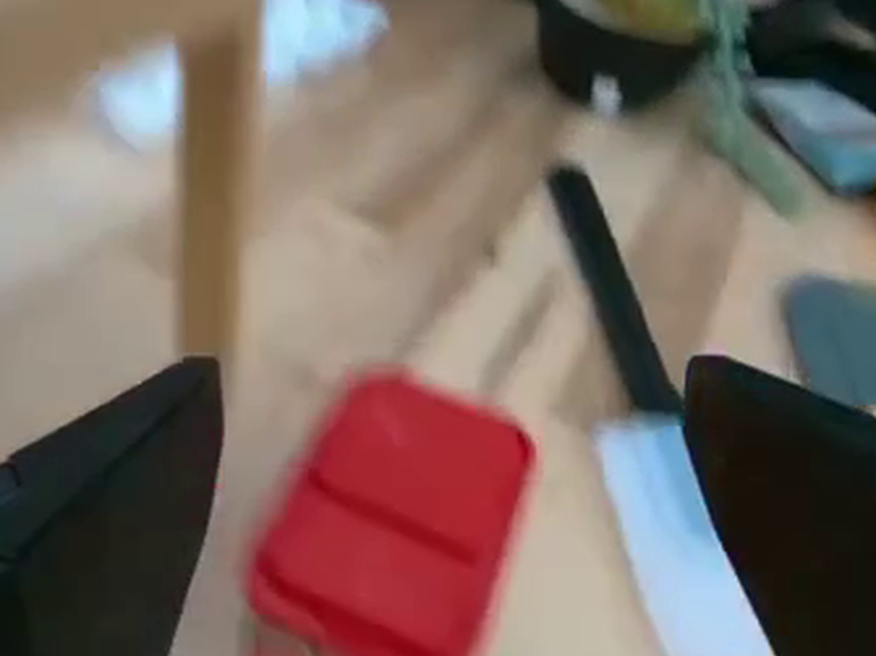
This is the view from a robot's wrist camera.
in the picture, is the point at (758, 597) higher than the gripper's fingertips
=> no
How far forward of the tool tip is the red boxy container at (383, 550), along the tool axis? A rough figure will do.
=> 0.04 m
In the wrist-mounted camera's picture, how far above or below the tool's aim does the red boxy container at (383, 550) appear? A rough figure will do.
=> down: 0.05 m
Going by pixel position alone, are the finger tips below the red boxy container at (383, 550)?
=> no
